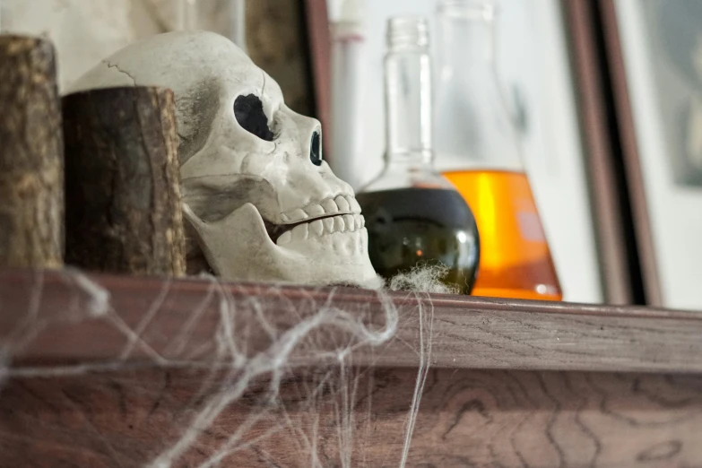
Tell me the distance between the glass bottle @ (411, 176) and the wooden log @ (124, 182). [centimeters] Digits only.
26.9
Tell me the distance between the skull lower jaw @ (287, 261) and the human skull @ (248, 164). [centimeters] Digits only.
6.4
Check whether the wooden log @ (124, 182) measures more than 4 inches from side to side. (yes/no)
No.
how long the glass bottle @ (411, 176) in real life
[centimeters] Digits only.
18.8
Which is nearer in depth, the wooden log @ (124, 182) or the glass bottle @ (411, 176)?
wooden log
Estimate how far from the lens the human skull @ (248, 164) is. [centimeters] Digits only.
71.3
